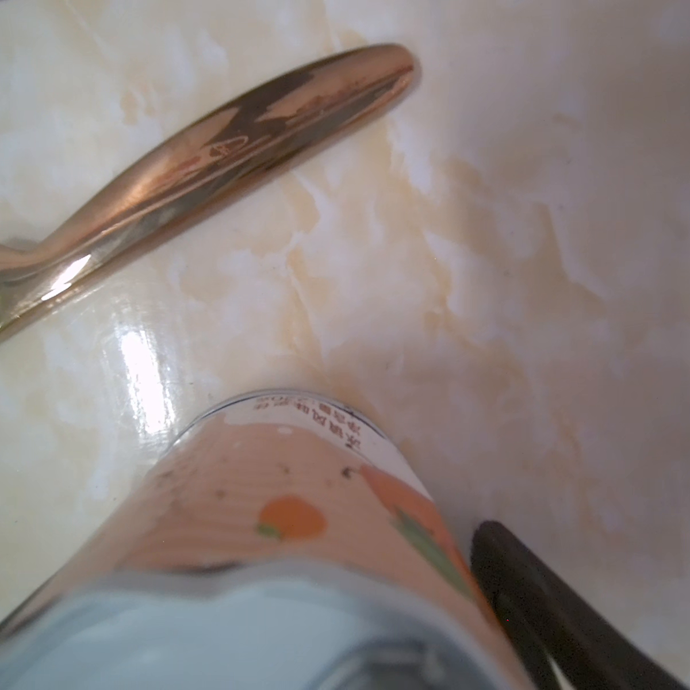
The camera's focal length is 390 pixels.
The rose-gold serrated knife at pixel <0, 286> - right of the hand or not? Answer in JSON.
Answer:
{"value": false}
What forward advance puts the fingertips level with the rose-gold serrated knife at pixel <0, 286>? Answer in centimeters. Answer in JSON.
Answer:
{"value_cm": 2.5}
